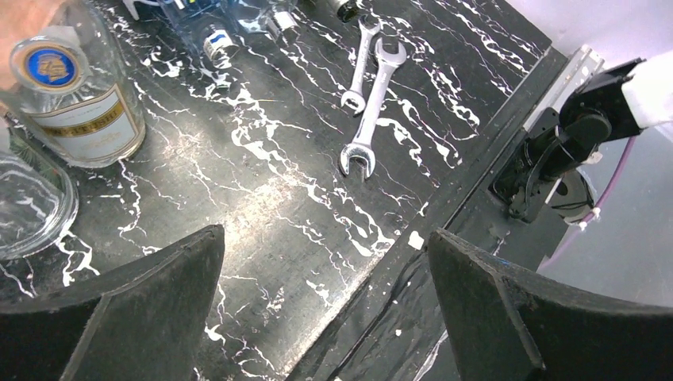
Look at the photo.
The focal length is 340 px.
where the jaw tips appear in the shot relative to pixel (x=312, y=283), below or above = above
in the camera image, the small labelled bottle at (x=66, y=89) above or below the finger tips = above
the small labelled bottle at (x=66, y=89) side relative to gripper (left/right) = left
